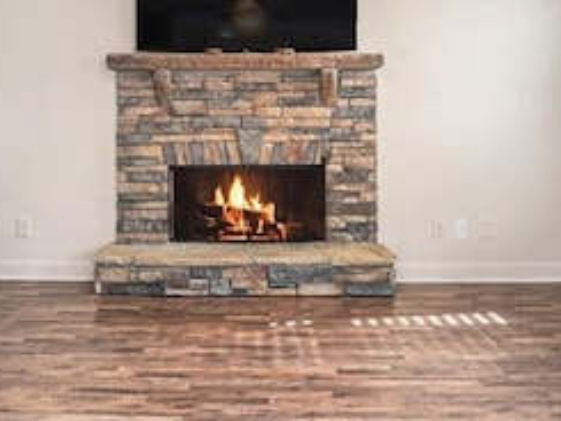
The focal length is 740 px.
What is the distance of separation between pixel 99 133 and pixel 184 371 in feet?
7.64

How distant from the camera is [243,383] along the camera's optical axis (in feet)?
10.7

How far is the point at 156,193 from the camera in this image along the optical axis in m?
5.19

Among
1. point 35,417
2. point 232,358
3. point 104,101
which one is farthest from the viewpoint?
point 104,101

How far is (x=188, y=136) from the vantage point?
203 inches

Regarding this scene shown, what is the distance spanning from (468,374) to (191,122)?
2.65 m

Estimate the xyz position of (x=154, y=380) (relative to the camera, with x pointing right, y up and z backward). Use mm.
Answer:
(-557, -735, -3274)

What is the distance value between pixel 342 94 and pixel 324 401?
2644mm

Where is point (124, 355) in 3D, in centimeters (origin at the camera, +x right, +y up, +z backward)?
(-76, -69, -361)

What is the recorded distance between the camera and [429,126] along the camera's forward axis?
523cm

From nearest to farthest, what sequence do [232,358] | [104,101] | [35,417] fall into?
[35,417], [232,358], [104,101]

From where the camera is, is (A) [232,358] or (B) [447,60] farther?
(B) [447,60]

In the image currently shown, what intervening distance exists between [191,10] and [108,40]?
63 cm

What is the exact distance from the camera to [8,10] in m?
5.03

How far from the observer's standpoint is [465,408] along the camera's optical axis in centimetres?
301

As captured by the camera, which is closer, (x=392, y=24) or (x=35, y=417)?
(x=35, y=417)

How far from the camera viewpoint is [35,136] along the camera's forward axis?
5128mm

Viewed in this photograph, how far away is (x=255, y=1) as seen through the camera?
16.4 ft

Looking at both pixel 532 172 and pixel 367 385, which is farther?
pixel 532 172

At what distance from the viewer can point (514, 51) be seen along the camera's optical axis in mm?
5186

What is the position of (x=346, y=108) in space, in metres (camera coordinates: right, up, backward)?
(0.46, 0.73, -5.17)

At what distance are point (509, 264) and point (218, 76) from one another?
2439mm

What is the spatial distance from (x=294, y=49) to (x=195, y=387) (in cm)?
270
